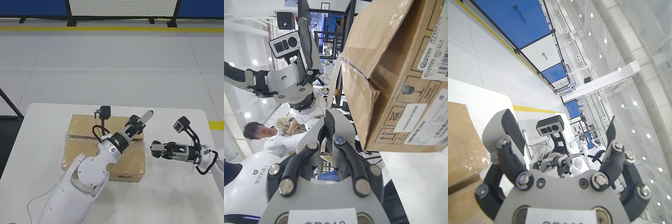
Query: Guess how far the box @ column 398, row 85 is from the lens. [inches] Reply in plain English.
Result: From where the picture was taken, the box @ column 398, row 85 is about 4.7 inches away.
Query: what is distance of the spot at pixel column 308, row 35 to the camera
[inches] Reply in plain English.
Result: From where the picture was taken, the spot at pixel column 308, row 35 is about 4.3 inches away.
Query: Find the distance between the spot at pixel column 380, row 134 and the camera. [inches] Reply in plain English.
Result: The depth at the spot at pixel column 380, row 134 is 6.4 inches.
